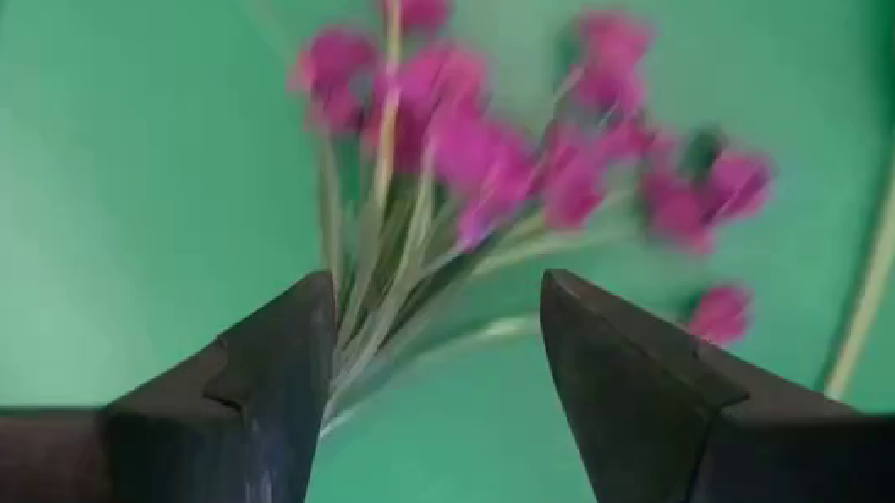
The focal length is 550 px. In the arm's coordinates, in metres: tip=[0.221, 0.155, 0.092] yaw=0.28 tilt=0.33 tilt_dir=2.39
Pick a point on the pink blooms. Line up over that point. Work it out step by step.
Pink blooms: at (493, 139)
Spot straight below the gripper: (461, 233)
Error right in the image ≈ 0.011 m
Error up in the image ≈ 0.033 m
Image right, in the arm's axes = (cos(yaw), sin(yaw)) = (cos(0.28), sin(0.28)) = (0.961, 0.276)
Image up, in the arm's axes = (-sin(yaw), cos(yaw)) = (-0.276, 0.961)
Move = error right × image right + error up × image up = 0.011 × (0.961, 0.276) + 0.033 × (-0.276, 0.961) = (0.001, 0.035) m
Target = tip + move = (0.221, 0.155) + (0.001, 0.035) = (0.222, 0.190) m
Distance to move = √(0.001² + 0.035²) = 0.035 m
Lined up before the move (within 0.02 m)? 0.035 ≥ 0.02, so no
